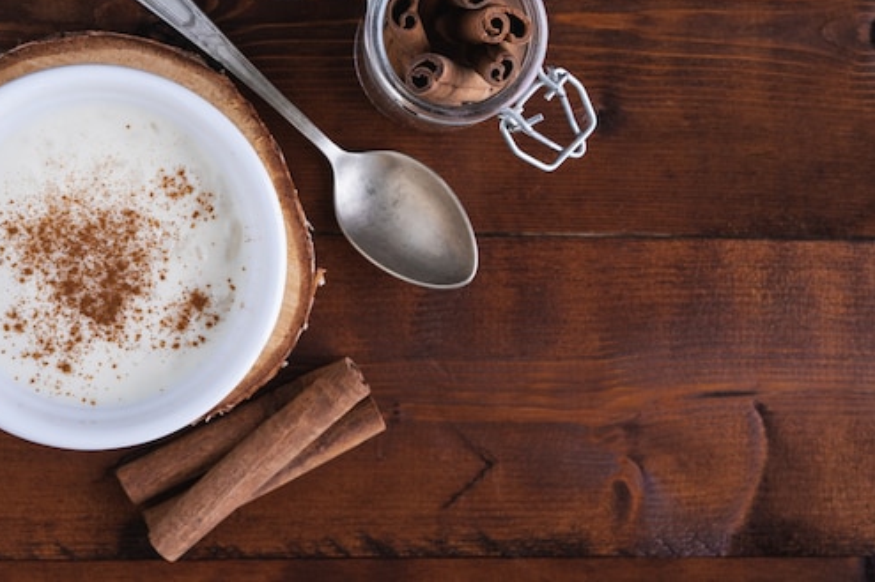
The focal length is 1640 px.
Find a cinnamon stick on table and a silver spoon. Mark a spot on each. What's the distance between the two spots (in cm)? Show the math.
Cinnamon stick on table: at (255, 460), depth ~ 50.2 cm
Silver spoon: at (363, 179), depth ~ 50.7 cm
Difference in the image plane ~ 9.3 cm
Depth difference = 50.7 - 50.2 = 0.5 cm
Straight-line distance = sqrt(difference in the image plane**2 + depth difference**2) = sqrt(9.3**2 + 0.5**2) = 9.3 cm
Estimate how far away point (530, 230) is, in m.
0.517
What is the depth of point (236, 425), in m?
0.511
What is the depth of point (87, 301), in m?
0.465
